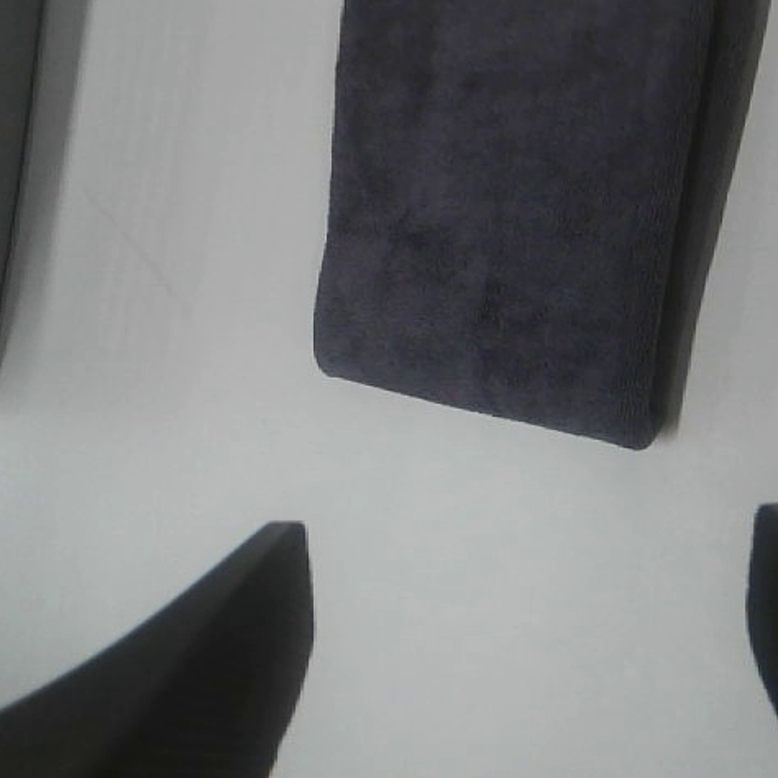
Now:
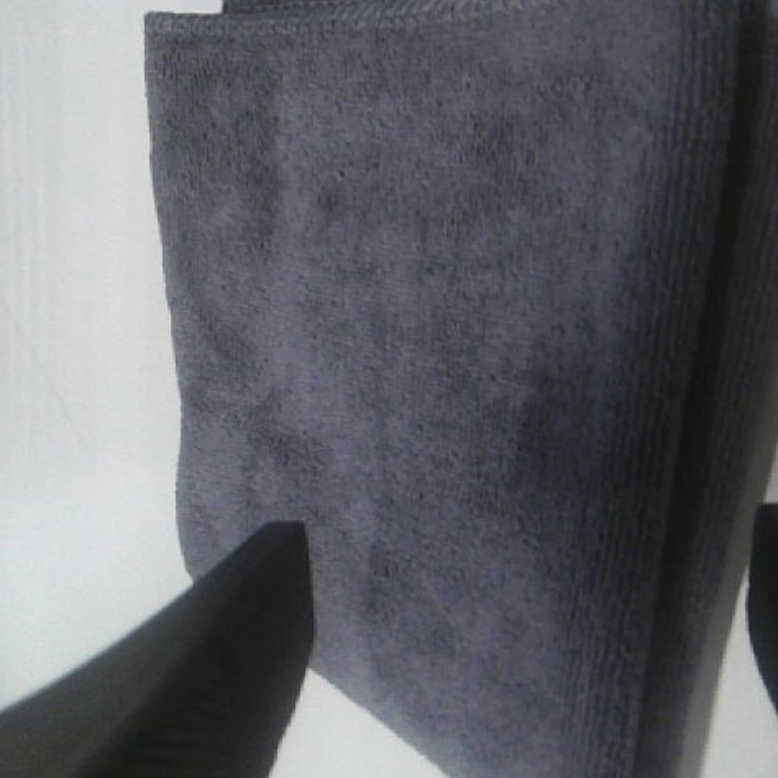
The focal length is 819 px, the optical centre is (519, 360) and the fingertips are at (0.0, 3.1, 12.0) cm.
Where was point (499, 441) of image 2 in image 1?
[579, 196]
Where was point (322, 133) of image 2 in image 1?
[468, 47]
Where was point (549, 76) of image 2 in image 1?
[619, 5]
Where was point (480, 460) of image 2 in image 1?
[566, 210]
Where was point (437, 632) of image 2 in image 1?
[535, 312]
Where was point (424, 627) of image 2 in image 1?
[526, 313]
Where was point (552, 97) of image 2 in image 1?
[621, 14]
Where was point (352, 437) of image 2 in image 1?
[475, 219]
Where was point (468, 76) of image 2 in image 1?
[570, 10]
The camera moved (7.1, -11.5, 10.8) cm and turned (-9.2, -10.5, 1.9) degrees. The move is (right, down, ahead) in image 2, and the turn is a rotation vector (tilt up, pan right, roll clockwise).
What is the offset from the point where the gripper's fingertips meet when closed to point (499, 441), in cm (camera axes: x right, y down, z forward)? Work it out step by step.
Match in image 1: (579, 196)
Lens distortion: small
Corrected for the turn = (579, 196) rotated by (9.2, 10.5, -1.9) degrees = (732, 41)
Disparity in y = 41 - 441 = -400 px
Pixels from centre = 41 - 360 = -319 px
Depth = (focal length · move down - pixels from centre · move ahead) / disparity = (819 · (-11.5) - (-319) · 10.8) / (-400) = (-9418.5 - (-3445.2)) / (-400) = -5973.3 / (-400) = 14.9 cm
Right of the camera = (x - centre x) · depth / focal length = (499 - 519) · 14.9 / 819 = -0.4 cm
Down from the camera = (y - centre y) · depth / focal length = (441 - 360) · 14.9 / 819 = 1.5 cm
Offset = (right, down, depth) - fingertips = (-0.4, 1.5, 14.9) - (0.0, 3.1, 12.0) = (-0.4, -1.6, 2.9) cm
Is that point where the fingertips would close? no
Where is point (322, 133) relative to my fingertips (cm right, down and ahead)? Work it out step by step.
Match in image 1: (468, 47)
Lens distortion: small
Corrected for the turn = (468, 47) rotated by (9.2, 10.5, -1.9) degrees = (607, -118)
Disparity in x = 607 - 322 = 285 px
Pixels from centre = 607 - 519 = 88 px
Depth = (focal length · move right - pixels from centre · move ahead) / disparity = (819 · 7.1 - 88 · 10.8) / 285 = (5814.9 - 950.4) / 285 = 4864.5 / 285 = 17.1 cm
Right of the camera = (x - centre x) · depth / focal length = (322 - 519) · 17.1 / 819 = -4.1 cm
Down from the camera = (y - centre y) · depth / focal length = (133 - 360) · 17.1 / 819 = -4.7 cm
Offset = (right, down, depth) - fingertips = (-4.1, -4.7, 17.1) - (0.0, 3.1, 12.0) = (-4.1, -7.8, 5.1) cm
Is that point where the fingertips would close? no
